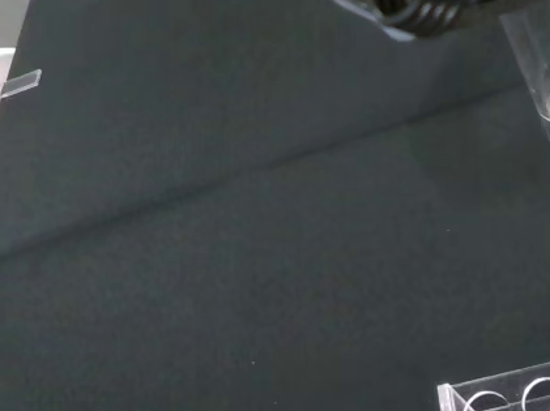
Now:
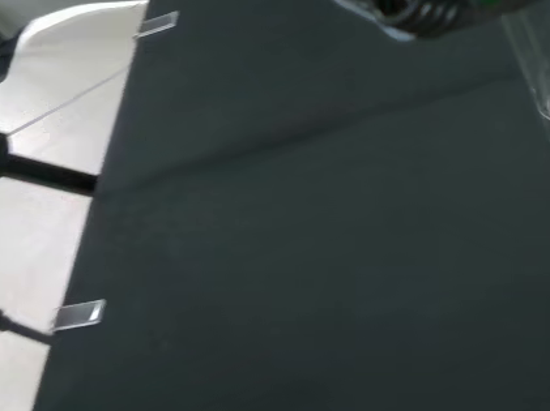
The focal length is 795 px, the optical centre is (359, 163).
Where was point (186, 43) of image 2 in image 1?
[50, 103]
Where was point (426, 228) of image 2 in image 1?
[289, 299]
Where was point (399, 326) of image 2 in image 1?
[259, 409]
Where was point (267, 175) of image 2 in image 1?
[129, 245]
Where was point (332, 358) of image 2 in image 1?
out of view
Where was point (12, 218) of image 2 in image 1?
out of view
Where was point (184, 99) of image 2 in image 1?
[47, 164]
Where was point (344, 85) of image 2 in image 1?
[209, 144]
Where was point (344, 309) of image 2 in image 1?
[204, 392]
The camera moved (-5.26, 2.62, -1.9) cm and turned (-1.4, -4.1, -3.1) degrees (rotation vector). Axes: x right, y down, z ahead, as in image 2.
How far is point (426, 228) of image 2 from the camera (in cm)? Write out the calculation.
In image 1: (289, 299)
Lens distortion: small
Corrected for the turn = (289, 299) rotated by (1.4, 4.1, 3.1) degrees = (340, 276)
Shift in x = 340 - 426 = -86 px
Pixels from centre = 340 - 359 = -19 px
Depth = (focal length * move right - pixels from centre * move ahead) / shift = (795 * (-5.26) - (-19) * (-1.9)) / (-86) = (-4181.7 - 36.1) / (-86) = -4217.8 / (-86) = 49.0 cm
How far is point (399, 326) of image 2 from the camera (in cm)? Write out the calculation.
In image 1: (259, 409)
Lens distortion: small
Corrected for the turn = (259, 409) rotated by (1.4, 4.1, 3.1) degrees = (304, 382)
Shift in x = 304 - 399 = -95 px
Pixels from centre = 304 - 359 = -55 px
Depth = (focal length * move right - pixels from centre * move ahead) / shift = (795 * (-5.26) - (-55) * (-1.9)) / (-95) = (-4181.7 - 104.5) / (-95) = -4286.2 / (-95) = 45.1 cm
